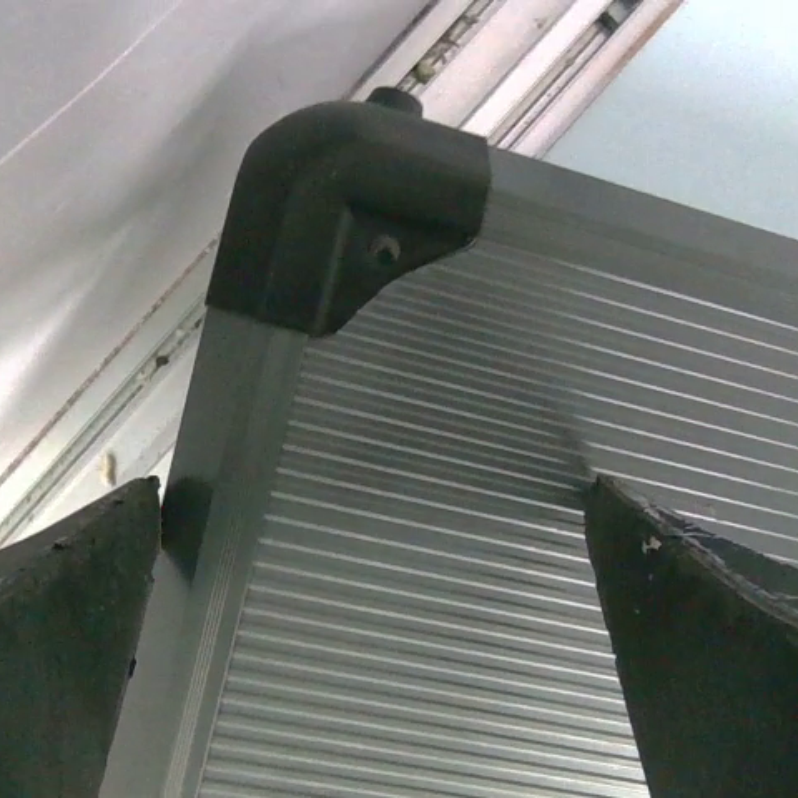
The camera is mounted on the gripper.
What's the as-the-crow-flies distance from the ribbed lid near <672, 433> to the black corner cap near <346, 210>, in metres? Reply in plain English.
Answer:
The distance of the ribbed lid near <672, 433> from the black corner cap near <346, 210> is about 0.084 metres.
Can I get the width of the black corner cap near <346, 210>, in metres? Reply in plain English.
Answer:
The real-world width of the black corner cap near <346, 210> is close to 0.048 metres.
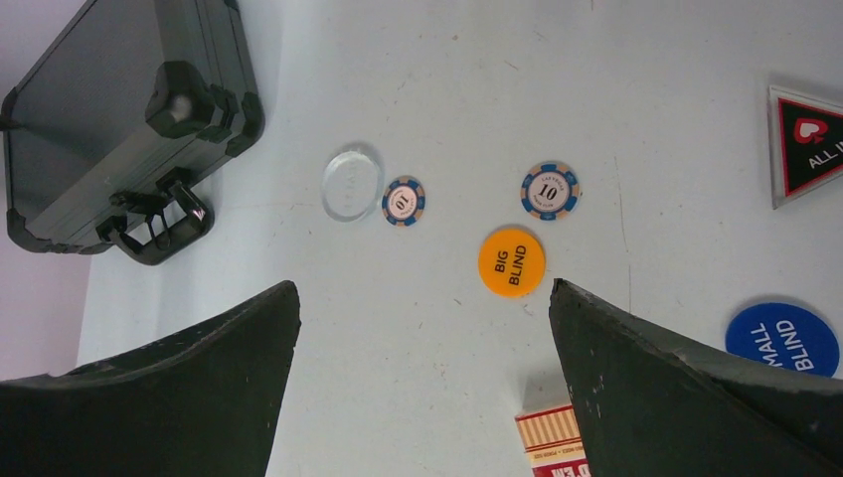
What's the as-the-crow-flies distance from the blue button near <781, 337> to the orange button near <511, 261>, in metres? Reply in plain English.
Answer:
The distance of the blue button near <781, 337> from the orange button near <511, 261> is about 0.159 metres.
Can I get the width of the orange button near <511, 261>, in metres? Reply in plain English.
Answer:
The real-world width of the orange button near <511, 261> is close to 0.048 metres.
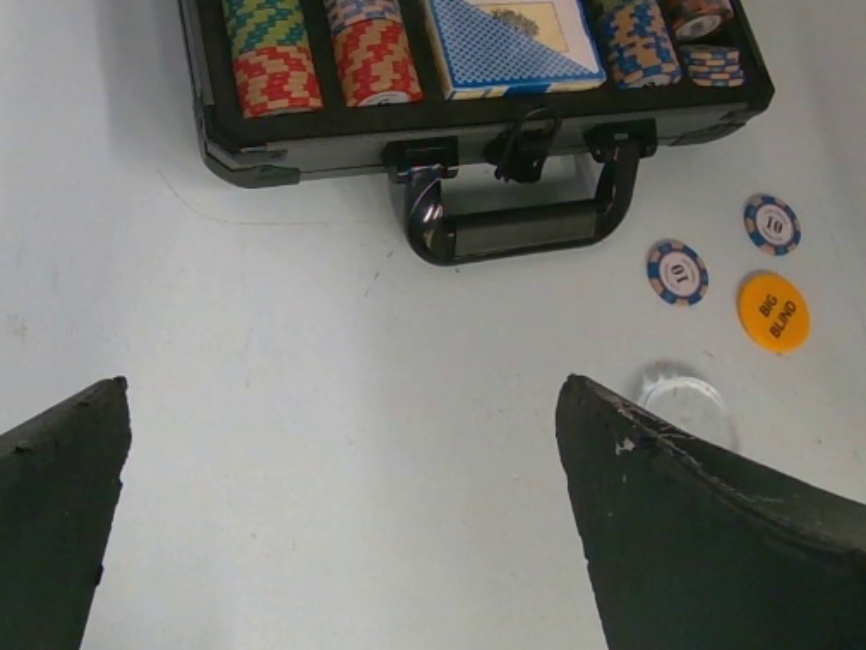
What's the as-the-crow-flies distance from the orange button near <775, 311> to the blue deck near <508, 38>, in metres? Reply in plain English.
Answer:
The distance of the orange button near <775, 311> from the blue deck near <508, 38> is about 0.240 metres.
